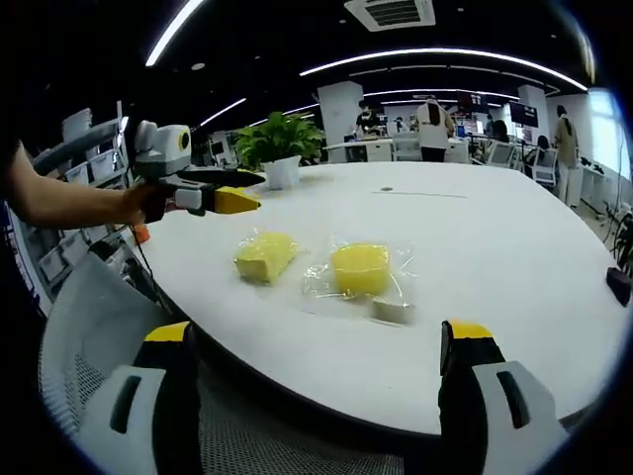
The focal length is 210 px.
The width of the yellow rectangular silicone block at x=361, y=264 is 65 mm.
The white pot at x=282, y=172 lies at roughly 815 mm from the camera.
Between the white pot at x=282, y=172 and the yellow rectangular silicone block at x=361, y=264, the distance is 667 mm.
